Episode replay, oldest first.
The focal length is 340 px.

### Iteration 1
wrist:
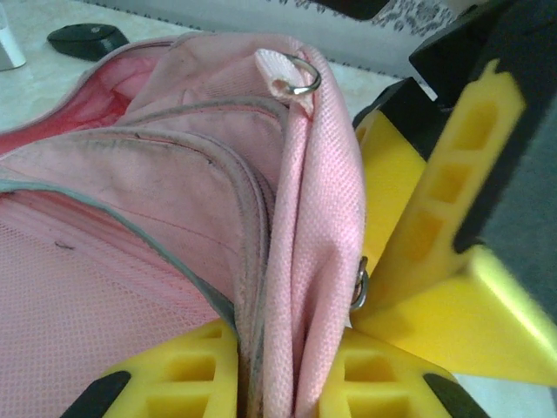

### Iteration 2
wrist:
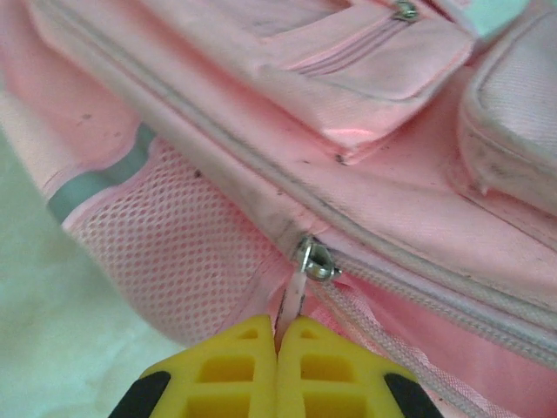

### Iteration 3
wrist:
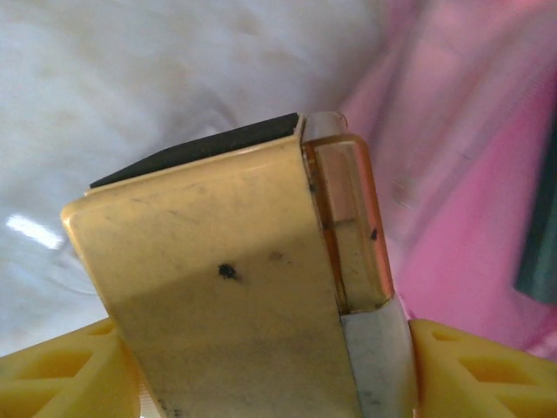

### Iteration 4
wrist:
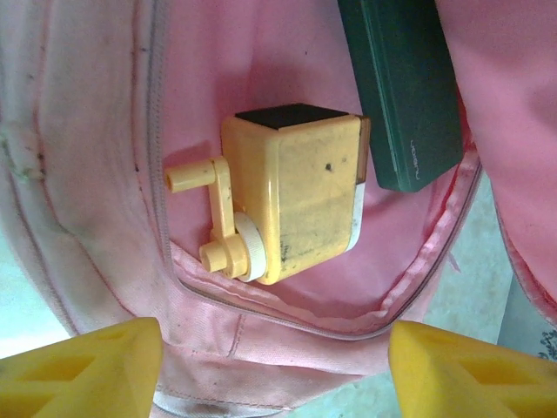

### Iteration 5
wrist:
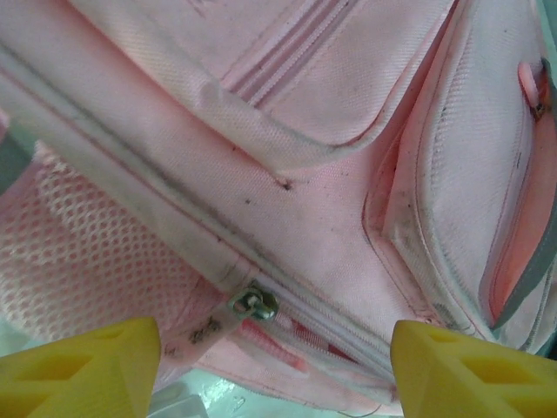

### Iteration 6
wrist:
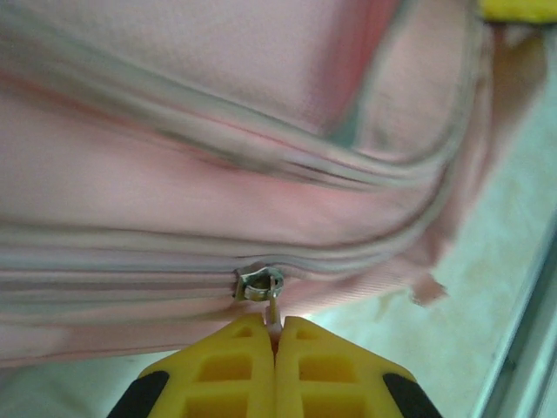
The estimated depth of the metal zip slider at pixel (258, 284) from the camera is 0.105 meters.
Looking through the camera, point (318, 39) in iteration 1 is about 0.547 meters away.
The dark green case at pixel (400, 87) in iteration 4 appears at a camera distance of 0.209 meters.
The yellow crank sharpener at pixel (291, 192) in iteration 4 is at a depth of 0.154 meters.
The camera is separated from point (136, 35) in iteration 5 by 0.080 meters.
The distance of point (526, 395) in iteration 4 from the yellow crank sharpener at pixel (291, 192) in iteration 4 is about 0.110 meters.
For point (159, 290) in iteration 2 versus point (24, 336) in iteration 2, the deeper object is point (24, 336) in iteration 2.
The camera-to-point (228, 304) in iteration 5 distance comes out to 0.104 meters.
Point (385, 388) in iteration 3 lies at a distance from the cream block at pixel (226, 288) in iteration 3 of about 0.038 meters.
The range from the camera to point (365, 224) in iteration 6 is 0.127 meters.
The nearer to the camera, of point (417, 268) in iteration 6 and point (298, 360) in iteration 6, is point (298, 360) in iteration 6.
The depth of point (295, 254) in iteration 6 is 0.112 meters.
